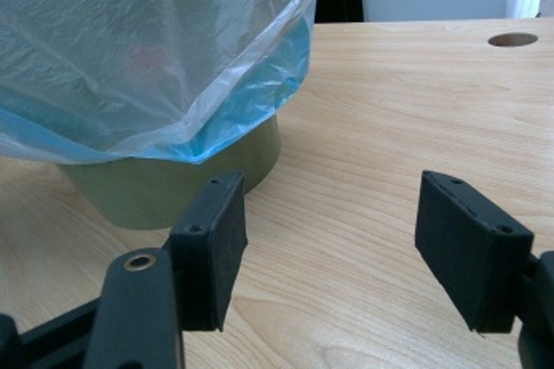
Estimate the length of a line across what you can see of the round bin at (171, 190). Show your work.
Physical size ≈ 13.9 cm
Opposite edges: (90, 201), (277, 158)
Size in pixels = √((277 − 90)² + (201 − 158)²) = 192 px
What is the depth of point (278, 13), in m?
0.189
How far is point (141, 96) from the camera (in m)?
0.181
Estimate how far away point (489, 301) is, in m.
0.073
